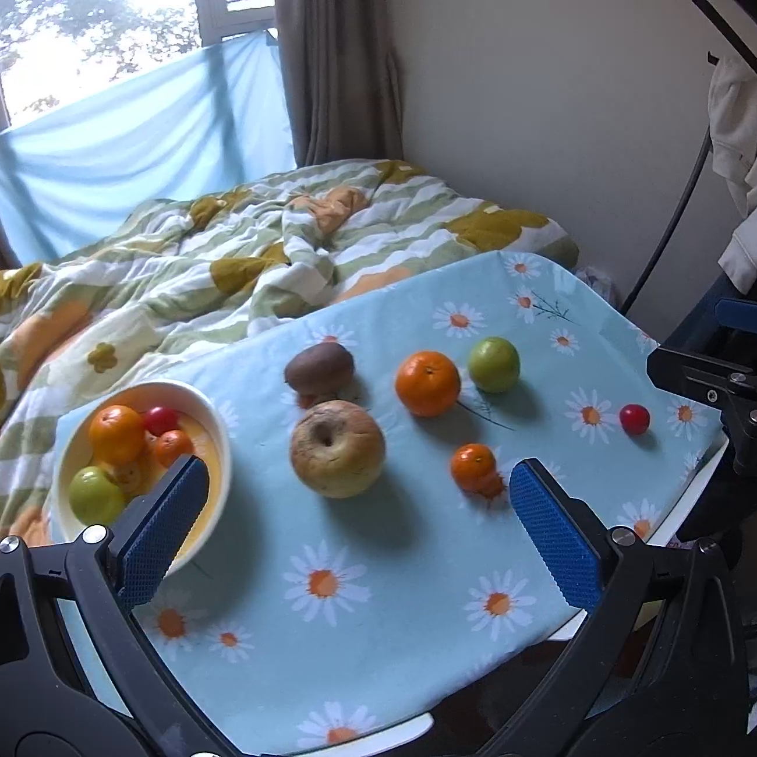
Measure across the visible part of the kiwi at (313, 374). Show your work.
Real size ~ 6.4 cm
Edge pixels: (290, 386), (351, 355)
Apparent size = sqrt((351 - 290)**2 + (386 - 355)**2) = 68 px
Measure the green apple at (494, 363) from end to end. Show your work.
Real size ~ 5.2 cm
Edge pixels: (494, 336), (494, 393)
Apparent size = 393 - 336 = 57 px
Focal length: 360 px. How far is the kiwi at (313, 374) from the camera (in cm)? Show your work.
Distance from the camera = focal length * real size / apparent size = 360 * 6.4 / 68 = 33.9 cm
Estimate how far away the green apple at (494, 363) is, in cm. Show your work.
Distance from the camera = focal length * real size / apparent size = 360 * 5.2 / 57 = 32.8 cm
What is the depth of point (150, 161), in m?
1.102
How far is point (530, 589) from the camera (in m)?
0.207
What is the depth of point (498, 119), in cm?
88.0
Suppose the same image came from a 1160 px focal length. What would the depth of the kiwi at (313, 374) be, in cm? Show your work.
Distance from the camera = focal length * real size / apparent size = 1160 * 6.4 / 68 = 109.2 cm
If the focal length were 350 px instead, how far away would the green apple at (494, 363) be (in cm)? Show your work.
Distance from the camera = focal length * real size / apparent size = 350 * 5.2 / 57 = 31.9 cm
